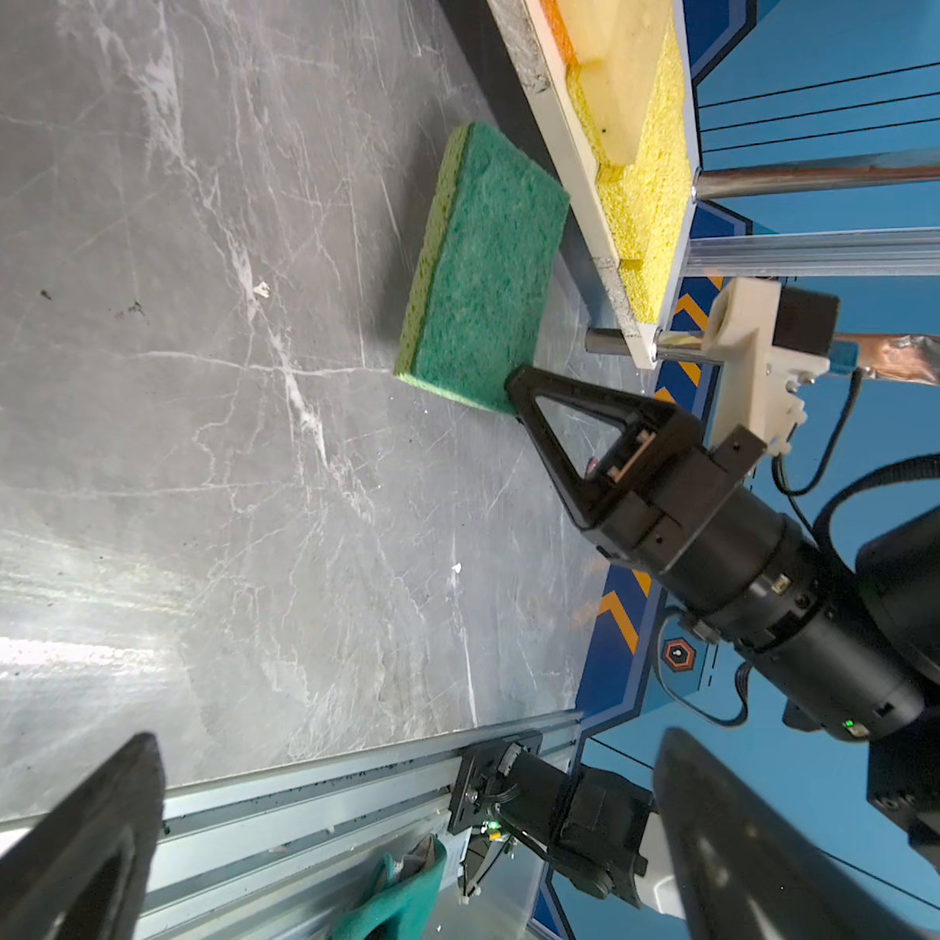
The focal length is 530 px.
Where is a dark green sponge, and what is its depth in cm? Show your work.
Pixel: (500, 204)
Endpoints: (454, 399), (513, 145)
Size in pixels = sqrt((513 - 454)^2 + (399 - 145)^2) = 261 px
Physical size ≈ 11.7 cm
Depth = focal length * physical size / size in pixels = 530 * 11.7 / 261 = 23.8 cm
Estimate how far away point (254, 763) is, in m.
0.26
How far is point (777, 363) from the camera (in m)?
0.23
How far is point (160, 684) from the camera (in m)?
0.21
